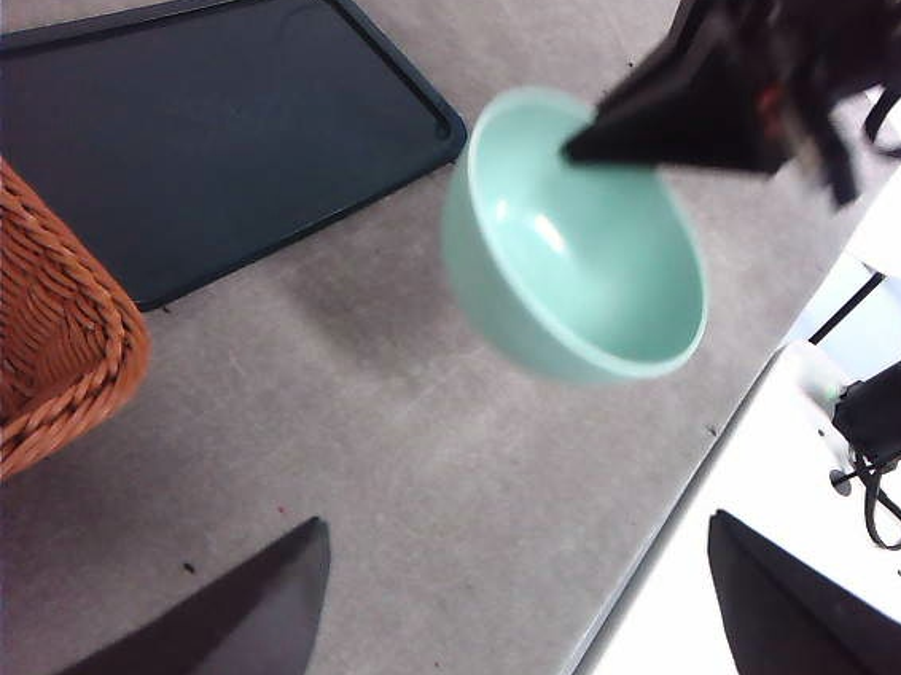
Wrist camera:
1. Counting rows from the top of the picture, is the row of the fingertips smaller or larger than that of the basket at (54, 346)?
larger
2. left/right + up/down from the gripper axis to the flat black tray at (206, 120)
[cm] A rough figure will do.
left by 17 and up by 6
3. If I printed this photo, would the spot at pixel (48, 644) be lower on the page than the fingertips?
yes
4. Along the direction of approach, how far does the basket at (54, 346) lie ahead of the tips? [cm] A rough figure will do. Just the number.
16
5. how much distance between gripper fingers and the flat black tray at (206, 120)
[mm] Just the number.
365
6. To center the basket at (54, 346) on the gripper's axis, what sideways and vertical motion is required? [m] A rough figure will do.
left by 0.18 and down by 0.02
